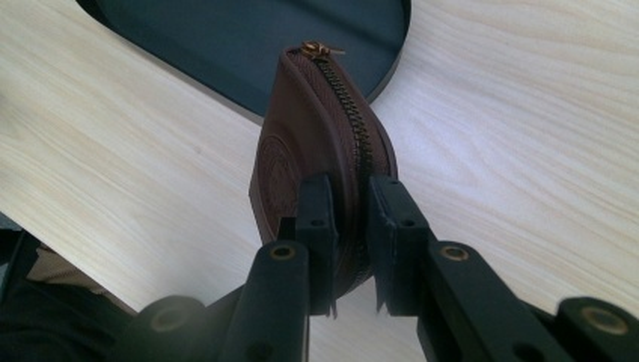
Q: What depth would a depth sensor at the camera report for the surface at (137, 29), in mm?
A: Approximately 284 mm
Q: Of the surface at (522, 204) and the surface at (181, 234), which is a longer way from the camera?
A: The surface at (181, 234)
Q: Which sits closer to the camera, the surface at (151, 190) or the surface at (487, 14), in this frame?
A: The surface at (487, 14)
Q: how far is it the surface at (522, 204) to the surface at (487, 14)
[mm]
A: Approximately 140 mm
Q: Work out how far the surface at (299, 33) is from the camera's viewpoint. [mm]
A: Approximately 256 mm
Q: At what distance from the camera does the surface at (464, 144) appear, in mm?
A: Approximately 239 mm
